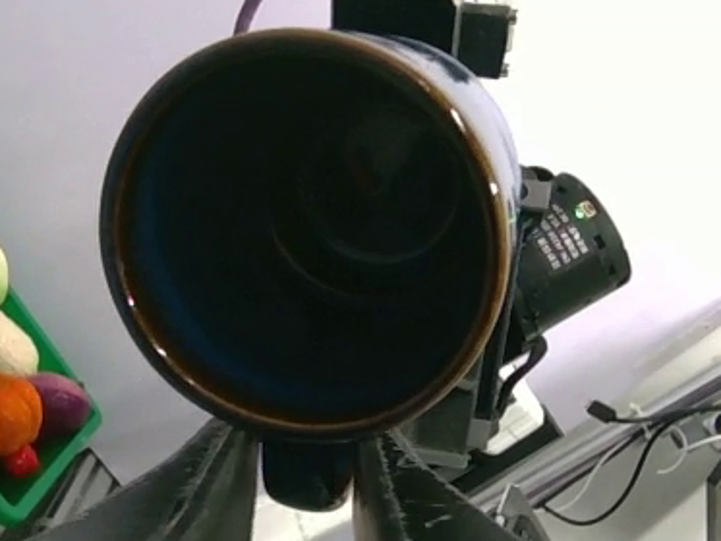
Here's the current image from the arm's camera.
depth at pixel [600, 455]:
813 millimetres.
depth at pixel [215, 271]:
127 millimetres.
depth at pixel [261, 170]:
132 millimetres.
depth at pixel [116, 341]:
792 millimetres.
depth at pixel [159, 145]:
104 millimetres.
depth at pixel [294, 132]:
130 millimetres.
